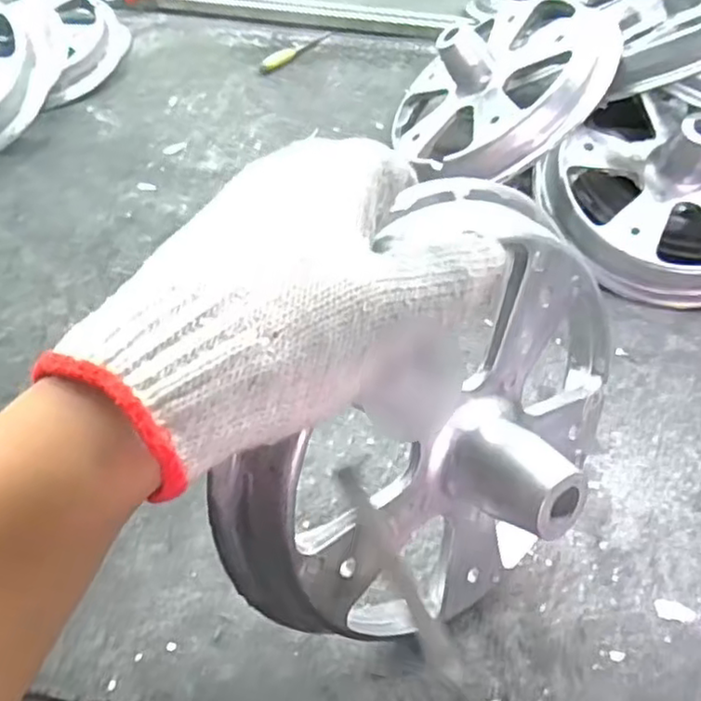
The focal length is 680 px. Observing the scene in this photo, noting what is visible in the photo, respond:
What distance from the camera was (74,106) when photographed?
0.700 meters

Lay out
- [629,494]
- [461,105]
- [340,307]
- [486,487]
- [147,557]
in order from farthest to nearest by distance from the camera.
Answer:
[461,105] → [629,494] → [147,557] → [486,487] → [340,307]

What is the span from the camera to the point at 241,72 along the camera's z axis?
0.760 meters

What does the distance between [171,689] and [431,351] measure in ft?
0.706

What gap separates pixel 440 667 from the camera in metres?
0.249

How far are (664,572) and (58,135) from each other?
0.634 m

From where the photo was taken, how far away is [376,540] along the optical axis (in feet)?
0.910

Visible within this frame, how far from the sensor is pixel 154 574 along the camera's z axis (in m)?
0.371

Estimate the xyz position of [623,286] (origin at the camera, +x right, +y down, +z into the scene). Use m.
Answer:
(0.213, -0.050, 0.532)

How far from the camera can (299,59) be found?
80.0 centimetres

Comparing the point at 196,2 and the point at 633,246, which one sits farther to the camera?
the point at 196,2

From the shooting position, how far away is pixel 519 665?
0.345 metres

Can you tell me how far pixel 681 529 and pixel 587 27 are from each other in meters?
0.391

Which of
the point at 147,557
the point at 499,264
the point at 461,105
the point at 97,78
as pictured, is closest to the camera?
the point at 499,264

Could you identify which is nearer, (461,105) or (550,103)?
(550,103)

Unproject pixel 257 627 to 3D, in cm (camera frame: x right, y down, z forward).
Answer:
(-4.9, 14.4, 35.4)

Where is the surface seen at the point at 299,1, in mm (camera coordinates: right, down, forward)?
(-68, -465, 908)

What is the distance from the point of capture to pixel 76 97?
70.8 centimetres

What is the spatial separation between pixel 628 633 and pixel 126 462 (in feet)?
0.962

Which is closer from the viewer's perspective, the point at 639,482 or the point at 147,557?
the point at 147,557

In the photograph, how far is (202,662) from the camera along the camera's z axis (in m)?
0.341

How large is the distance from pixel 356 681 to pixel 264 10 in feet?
2.678

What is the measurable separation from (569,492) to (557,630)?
0.137 m
